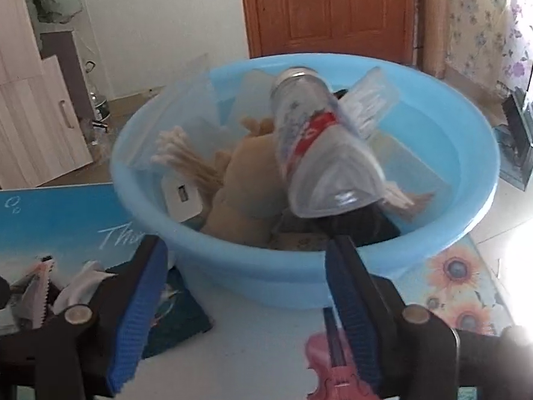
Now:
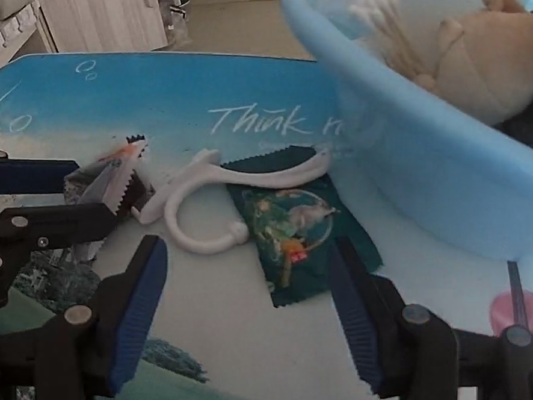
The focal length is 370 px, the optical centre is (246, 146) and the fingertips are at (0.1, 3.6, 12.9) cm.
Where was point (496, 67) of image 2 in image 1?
[250, 181]
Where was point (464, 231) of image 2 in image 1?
[270, 296]
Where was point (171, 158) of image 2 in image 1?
[73, 270]
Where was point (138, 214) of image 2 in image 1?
[52, 308]
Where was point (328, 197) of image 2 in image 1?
[174, 283]
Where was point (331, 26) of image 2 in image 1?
[132, 177]
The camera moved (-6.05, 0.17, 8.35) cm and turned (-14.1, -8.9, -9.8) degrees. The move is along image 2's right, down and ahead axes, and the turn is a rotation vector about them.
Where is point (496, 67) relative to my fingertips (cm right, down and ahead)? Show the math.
Match in image 1: (250, 181)
Lens distortion: too large to triangulate
Depth ≈ 11.6 cm
Right of the camera ≈ 9.6 cm
Down from the camera ≈ -3.0 cm
Offset = (right, down, depth) - fingertips = (9.6, -3.0, 11.6) - (0.1, 3.6, 12.9) = (9.5, -6.6, -1.3) cm
Between the fingers? no
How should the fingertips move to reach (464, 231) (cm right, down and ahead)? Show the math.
Match in image 1: (270, 296)
Lens distortion: too large to triangulate
Depth ≈ 13.5 cm
Right of the camera ≈ 9.3 cm
Down from the camera ≈ 3.6 cm
Offset = (right, down, depth) - fingertips = (9.3, 3.6, 13.5) - (0.1, 3.6, 12.9) = (9.2, 0.0, 0.6) cm
Between the fingers? no
